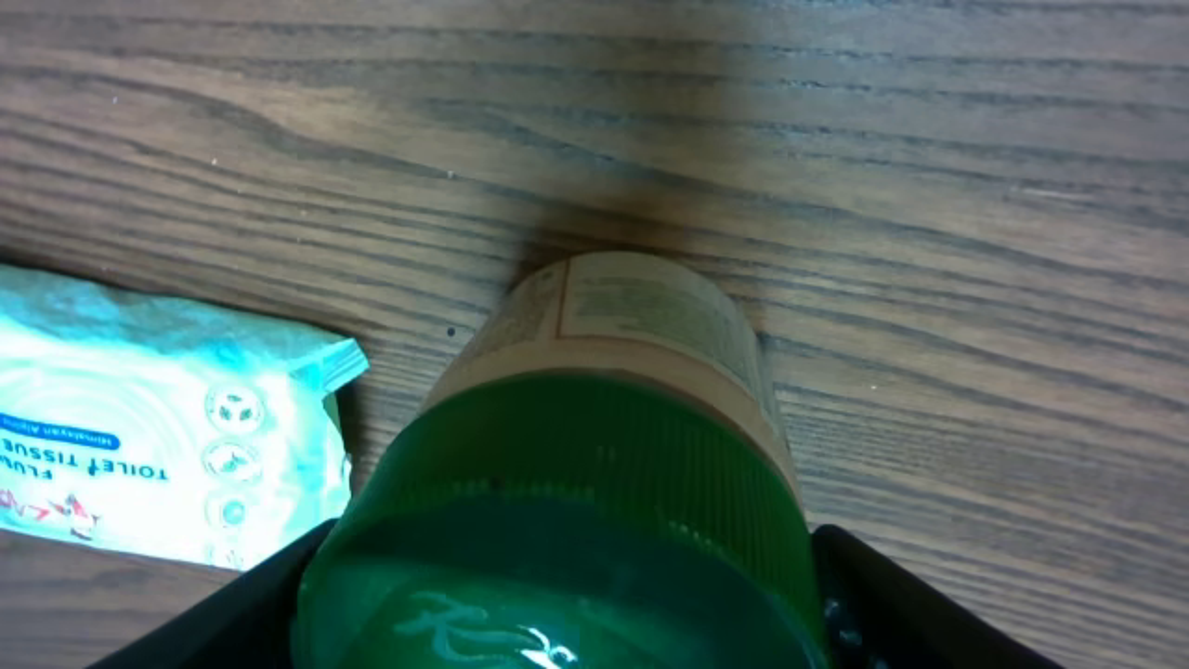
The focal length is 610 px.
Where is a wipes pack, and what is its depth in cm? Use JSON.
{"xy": [175, 461], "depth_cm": 14.8}
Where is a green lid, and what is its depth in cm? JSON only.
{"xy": [571, 532], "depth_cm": 6.0}
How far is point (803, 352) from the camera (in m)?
0.14
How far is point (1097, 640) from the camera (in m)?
0.16
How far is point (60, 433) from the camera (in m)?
0.15
